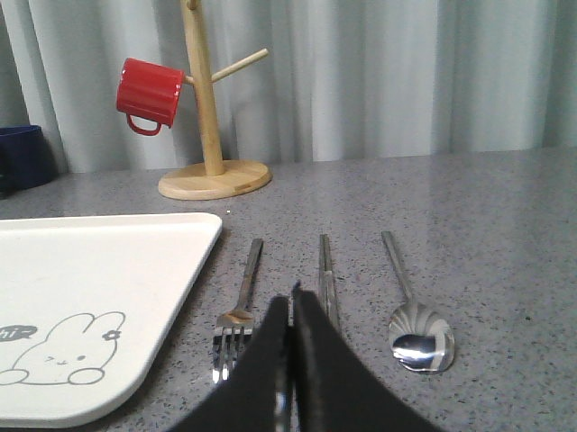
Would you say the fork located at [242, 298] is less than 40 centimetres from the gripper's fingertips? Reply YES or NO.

YES

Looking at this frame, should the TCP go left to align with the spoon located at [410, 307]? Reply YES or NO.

NO

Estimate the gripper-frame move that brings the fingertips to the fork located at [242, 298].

The TCP reaches the fork located at [242, 298] after a tool-frame translation of 1.4 inches to the left, 4.1 inches down and 7.1 inches forward.

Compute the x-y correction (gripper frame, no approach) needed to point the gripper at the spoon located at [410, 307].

Move the gripper 3.0 inches to the right and 3.6 inches down.

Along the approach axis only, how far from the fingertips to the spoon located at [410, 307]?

Looks like 5.9 inches.

